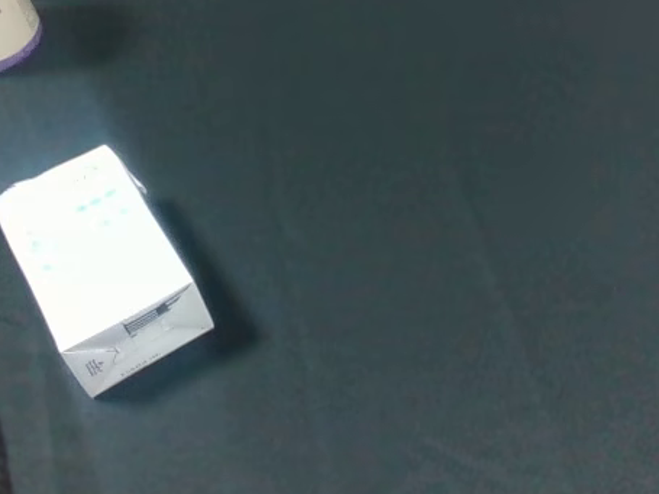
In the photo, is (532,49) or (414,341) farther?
(532,49)

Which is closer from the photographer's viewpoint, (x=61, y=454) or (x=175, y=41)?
(x=61, y=454)

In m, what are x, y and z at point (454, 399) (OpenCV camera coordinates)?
(0.050, 0.061, 0.356)

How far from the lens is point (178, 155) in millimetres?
453

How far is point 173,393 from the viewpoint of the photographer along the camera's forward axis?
0.369m

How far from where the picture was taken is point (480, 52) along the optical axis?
0.479m

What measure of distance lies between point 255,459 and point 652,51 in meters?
0.298

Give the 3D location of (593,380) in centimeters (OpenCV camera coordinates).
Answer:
(10.5, 5.3, 35.5)

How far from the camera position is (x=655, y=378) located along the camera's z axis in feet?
1.160

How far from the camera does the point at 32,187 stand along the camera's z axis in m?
0.402

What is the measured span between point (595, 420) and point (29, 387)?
0.770 ft

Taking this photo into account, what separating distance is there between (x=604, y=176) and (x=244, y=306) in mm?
181

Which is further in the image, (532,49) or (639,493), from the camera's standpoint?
(532,49)

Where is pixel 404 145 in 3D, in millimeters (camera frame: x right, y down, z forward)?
(38, -52, 443)

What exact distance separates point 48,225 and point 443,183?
7.32 inches

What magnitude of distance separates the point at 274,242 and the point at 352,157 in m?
0.064

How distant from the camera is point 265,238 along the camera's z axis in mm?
414

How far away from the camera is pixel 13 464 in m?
0.357

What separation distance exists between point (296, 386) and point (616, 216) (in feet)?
0.543

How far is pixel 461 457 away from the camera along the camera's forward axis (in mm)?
341

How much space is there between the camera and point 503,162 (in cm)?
42.9
